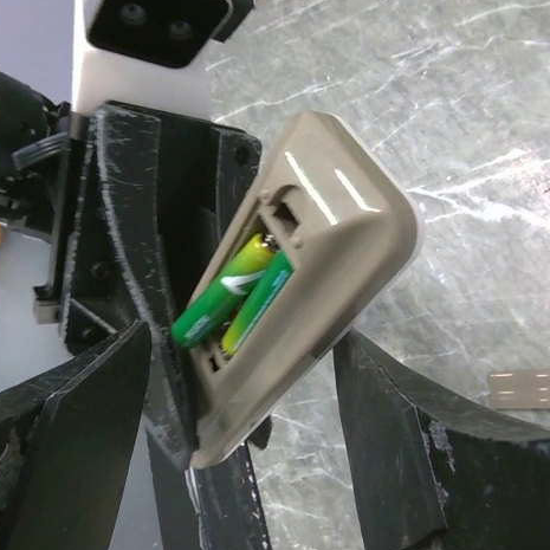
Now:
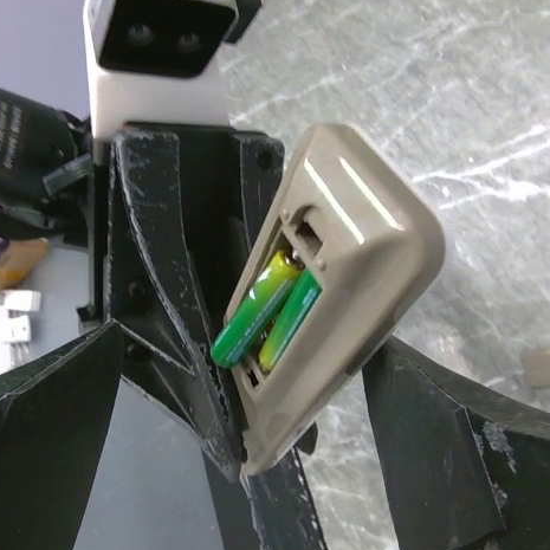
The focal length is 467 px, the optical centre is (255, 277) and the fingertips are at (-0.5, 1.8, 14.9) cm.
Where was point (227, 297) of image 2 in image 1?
[195, 284]
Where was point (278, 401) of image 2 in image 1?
[237, 387]
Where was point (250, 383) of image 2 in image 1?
[210, 368]
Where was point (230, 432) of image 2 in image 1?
[185, 418]
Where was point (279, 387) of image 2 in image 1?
[240, 372]
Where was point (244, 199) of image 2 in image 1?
[218, 190]
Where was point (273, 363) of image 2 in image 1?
[237, 348]
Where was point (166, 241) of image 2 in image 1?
[137, 221]
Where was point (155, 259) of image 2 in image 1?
[125, 237]
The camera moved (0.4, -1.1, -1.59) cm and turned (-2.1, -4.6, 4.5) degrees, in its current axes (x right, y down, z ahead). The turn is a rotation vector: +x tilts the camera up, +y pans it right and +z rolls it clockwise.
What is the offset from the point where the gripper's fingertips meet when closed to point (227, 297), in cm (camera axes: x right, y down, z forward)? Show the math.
Match in image 1: (195, 284)
Lens distortion: small
With the camera's turn undone = (195, 284) rotated by (2.1, 4.6, -4.5) degrees = (233, 270)
Disparity in y = 270 - 297 = -27 px
Pixels from centre = 270 - 277 = -7 px
Depth = (focal length * move down - pixels from centre * move ahead) / disparity = (467 * (-1.1) - (-7) * (-1.59)) / (-27) = (-513.7 - 11.13) / (-27) = -524.83 / (-27) = 19.4 cm
Right of the camera = (x - centre x) * depth / focal length = (227 - 255) * 19.4 / 467 = -1.2 cm
Down from the camera = (y - centre y) * depth / focal length = (297 - 277) * 19.4 / 467 = 0.8 cm
From the fingertips = (right, down, depth) - fingertips = (-1.2, 0.8, 19.4) - (-0.5, 1.8, 14.9) = (-0.7, -1.0, 4.5) cm
Between the fingers? no
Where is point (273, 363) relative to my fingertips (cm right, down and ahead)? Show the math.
Match in image 1: (237, 348)
Lens distortion: small
With the camera's turn undone = (237, 348) rotated by (2.1, 4.6, -4.5) degrees = (279, 330)
Disparity in y = 330 - 363 = -33 px
Pixels from centre = 330 - 277 = 53 px
Depth = (focal length * move down - pixels from centre * move ahead) / disparity = (467 * (-1.1) - 53 * (-1.59)) / (-33) = (-513.7 - (-84.27)) / (-33) = -429.43 / (-33) = 13.0 cm
Right of the camera = (x - centre x) * depth / focal length = (273 - 255) * 13.0 / 467 = 0.5 cm
Down from the camera = (y - centre y) * depth / focal length = (363 - 277) * 13.0 / 467 = 2.4 cm
From the fingertips = (right, down, depth) - fingertips = (0.5, 2.4, 13.0) - (-0.5, 1.8, 14.9) = (1.0, 0.6, -1.9) cm
Between the fingers? maybe
